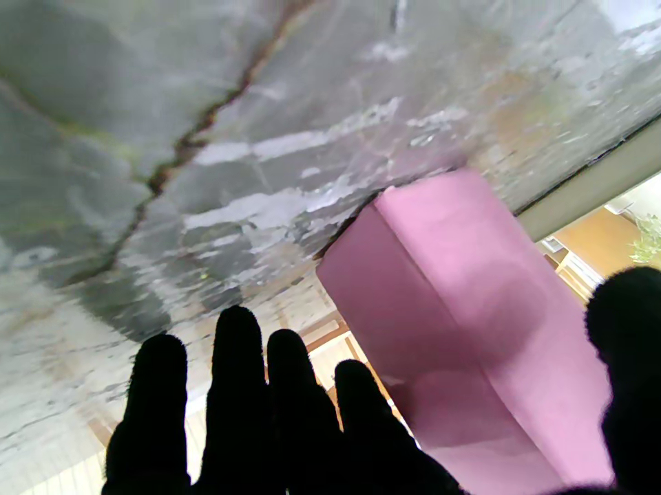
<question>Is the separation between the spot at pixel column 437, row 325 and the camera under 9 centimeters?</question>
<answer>No</answer>
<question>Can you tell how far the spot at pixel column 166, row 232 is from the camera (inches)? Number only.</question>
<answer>3.1</answer>
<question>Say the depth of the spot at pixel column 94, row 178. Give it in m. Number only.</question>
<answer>0.056</answer>
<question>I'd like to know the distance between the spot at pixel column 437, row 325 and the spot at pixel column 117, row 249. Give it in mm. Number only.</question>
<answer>91</answer>
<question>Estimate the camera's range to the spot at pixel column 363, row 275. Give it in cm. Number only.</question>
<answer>14.1</answer>
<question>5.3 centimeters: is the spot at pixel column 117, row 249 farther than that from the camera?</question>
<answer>Yes</answer>
